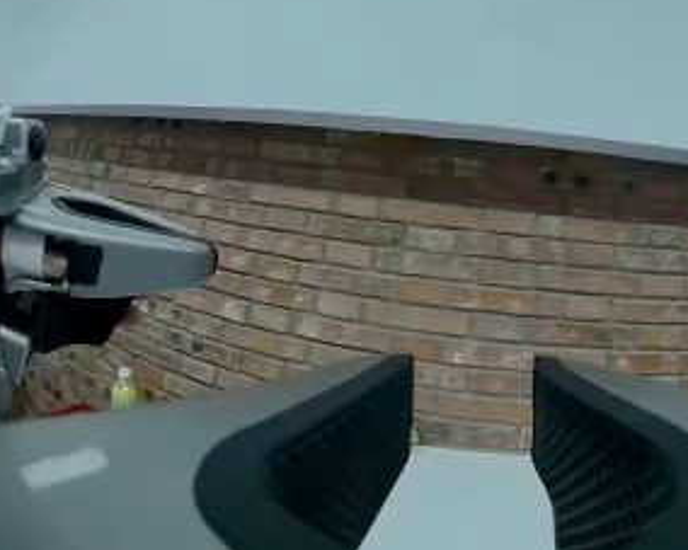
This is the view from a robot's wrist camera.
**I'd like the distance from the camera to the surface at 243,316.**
38.0 inches.

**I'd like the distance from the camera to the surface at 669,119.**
19.2 inches.

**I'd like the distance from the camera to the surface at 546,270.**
27.9 inches.

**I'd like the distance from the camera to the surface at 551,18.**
22.7 inches.

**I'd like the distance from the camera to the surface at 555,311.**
27.6 inches.

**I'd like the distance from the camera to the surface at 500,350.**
29.3 inches.

